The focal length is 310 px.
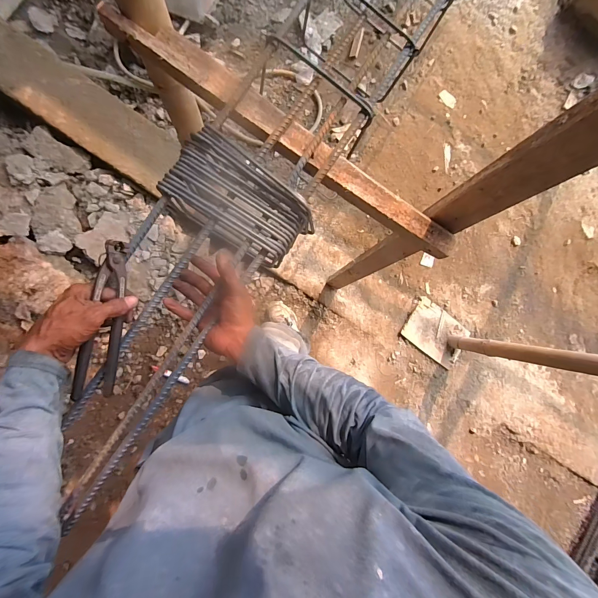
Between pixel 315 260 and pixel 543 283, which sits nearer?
pixel 315 260

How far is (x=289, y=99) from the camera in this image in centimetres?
145.3

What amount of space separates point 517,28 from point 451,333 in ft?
5.339

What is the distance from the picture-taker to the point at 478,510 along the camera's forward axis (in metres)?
0.231

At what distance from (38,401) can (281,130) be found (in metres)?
0.497

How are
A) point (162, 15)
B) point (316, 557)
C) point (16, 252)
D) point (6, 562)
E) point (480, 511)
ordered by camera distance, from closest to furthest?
point (316, 557) < point (480, 511) < point (6, 562) < point (162, 15) < point (16, 252)

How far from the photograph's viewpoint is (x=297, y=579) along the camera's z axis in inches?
7.58

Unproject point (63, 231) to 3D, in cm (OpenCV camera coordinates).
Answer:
(-96.7, -27.7, 127.8)

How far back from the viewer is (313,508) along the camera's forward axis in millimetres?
240

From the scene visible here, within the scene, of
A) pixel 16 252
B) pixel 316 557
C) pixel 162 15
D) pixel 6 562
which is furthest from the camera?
pixel 16 252

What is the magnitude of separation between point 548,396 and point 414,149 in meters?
1.375

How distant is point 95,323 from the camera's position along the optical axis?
0.397 m

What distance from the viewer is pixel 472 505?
23.5 centimetres

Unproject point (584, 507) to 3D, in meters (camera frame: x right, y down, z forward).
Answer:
(1.455, 1.060, 1.582)

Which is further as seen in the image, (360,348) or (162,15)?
(360,348)

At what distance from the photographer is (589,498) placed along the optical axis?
1596 mm

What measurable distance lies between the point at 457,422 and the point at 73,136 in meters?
2.114

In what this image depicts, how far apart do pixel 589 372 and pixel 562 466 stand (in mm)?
1051

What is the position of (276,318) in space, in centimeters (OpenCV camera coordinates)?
(-9.9, 8.4, 133.6)

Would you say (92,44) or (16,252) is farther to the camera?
(92,44)

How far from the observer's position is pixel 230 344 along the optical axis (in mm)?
453

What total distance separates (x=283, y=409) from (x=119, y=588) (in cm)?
24.4

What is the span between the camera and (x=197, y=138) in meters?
0.470
